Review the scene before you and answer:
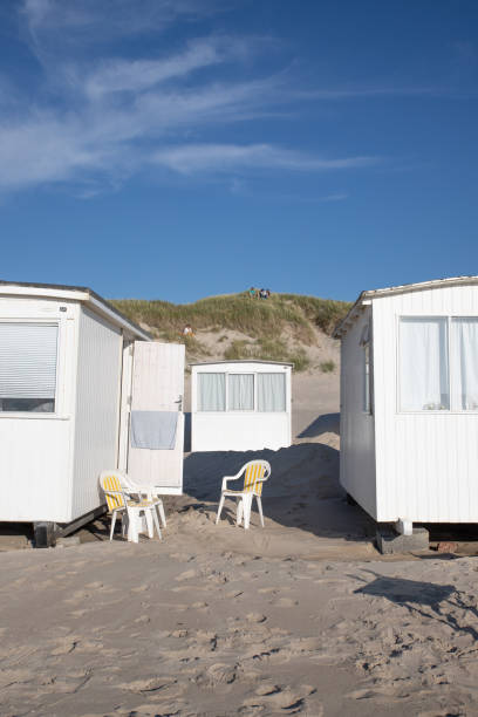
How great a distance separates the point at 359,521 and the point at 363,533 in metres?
0.81

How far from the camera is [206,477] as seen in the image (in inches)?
499

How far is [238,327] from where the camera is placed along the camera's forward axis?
31484 mm

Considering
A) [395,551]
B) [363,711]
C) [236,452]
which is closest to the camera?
[363,711]

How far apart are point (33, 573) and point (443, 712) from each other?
3.57 metres

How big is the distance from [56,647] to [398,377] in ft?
14.0

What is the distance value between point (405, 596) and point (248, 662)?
4.91ft

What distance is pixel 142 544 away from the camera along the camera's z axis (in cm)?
656

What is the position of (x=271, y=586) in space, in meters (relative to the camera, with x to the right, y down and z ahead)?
(0.24, 1.73, 4.71)

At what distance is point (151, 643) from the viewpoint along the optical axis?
3598 millimetres

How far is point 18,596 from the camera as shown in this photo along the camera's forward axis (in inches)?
179

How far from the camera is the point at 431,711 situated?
271 cm

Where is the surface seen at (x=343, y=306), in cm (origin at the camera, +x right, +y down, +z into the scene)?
(604, -300, 3575)

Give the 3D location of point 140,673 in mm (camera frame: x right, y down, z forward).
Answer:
(-507, 1613, 3184)

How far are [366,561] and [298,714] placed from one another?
3466 mm

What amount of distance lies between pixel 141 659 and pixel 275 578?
1.81 m

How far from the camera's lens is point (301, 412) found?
21609 millimetres

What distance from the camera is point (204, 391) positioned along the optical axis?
17078 mm

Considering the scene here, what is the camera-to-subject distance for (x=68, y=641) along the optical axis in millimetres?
3656

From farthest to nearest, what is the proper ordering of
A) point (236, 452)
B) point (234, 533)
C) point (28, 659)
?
1. point (236, 452)
2. point (234, 533)
3. point (28, 659)

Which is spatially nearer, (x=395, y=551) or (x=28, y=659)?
(x=28, y=659)

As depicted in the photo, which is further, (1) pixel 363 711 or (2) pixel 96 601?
(2) pixel 96 601

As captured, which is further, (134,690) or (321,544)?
(321,544)
